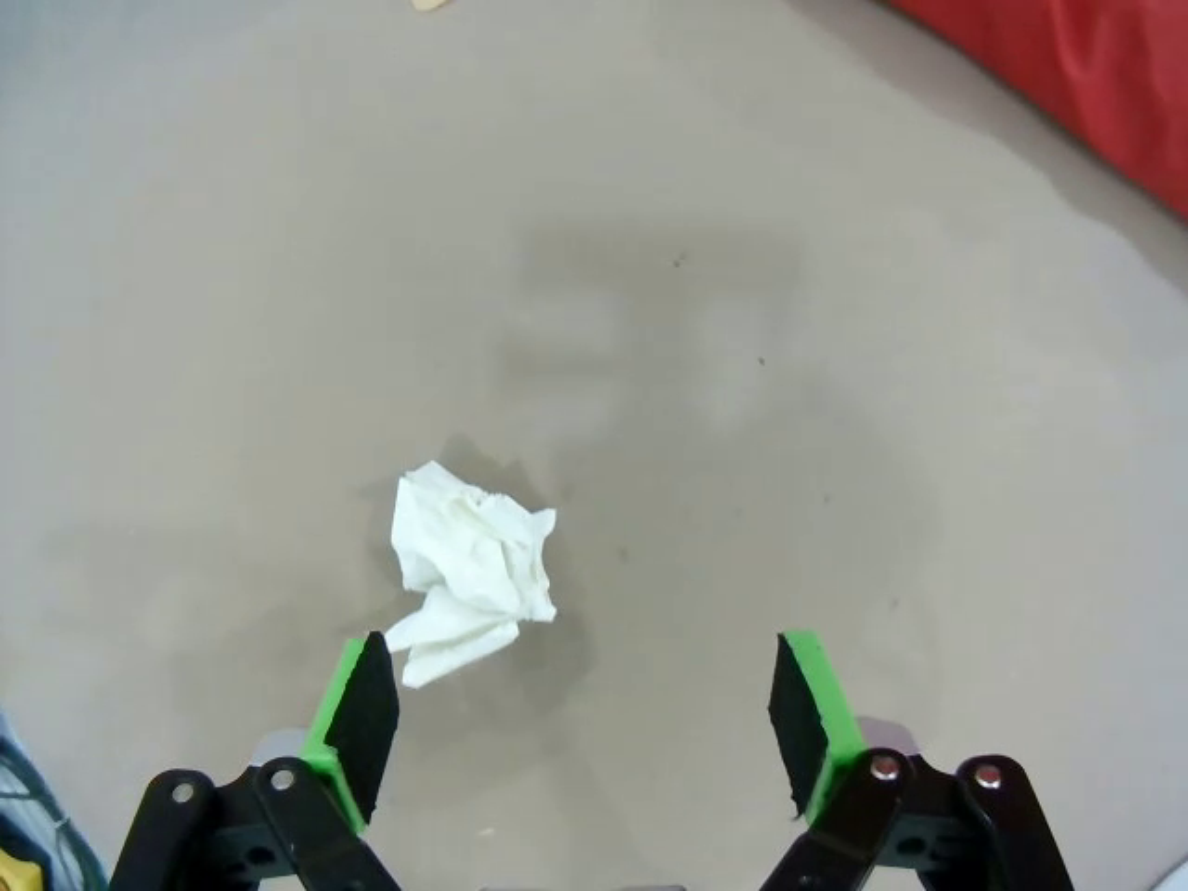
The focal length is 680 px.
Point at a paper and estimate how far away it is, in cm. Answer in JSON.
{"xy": [468, 546], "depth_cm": 17.8}
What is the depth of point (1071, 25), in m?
0.126
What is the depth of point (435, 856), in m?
0.220
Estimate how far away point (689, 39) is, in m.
0.178
